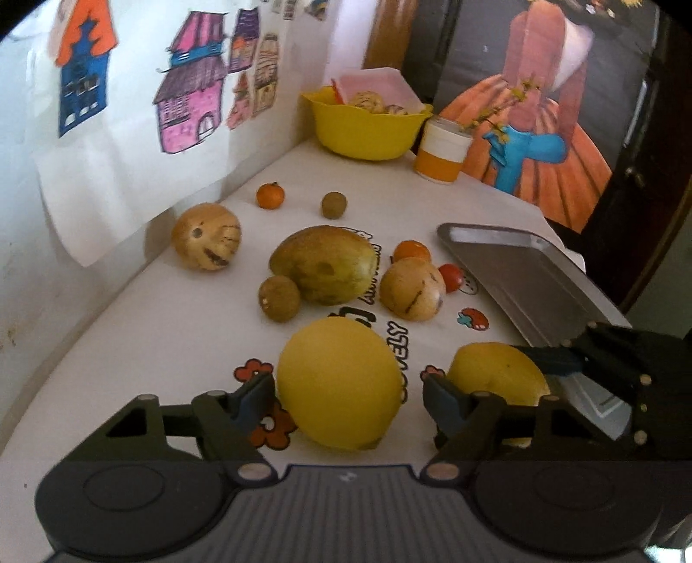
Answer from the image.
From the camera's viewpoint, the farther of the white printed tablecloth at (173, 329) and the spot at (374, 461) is the white printed tablecloth at (173, 329).
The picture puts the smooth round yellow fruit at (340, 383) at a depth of 122 mm.
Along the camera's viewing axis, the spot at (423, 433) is 162 mm out.
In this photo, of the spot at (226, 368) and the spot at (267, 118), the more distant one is the spot at (267, 118).
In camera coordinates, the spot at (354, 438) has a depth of 124 mm.
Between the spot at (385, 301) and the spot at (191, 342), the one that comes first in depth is the spot at (191, 342).
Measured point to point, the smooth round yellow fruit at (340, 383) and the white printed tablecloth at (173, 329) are 117 mm apart.
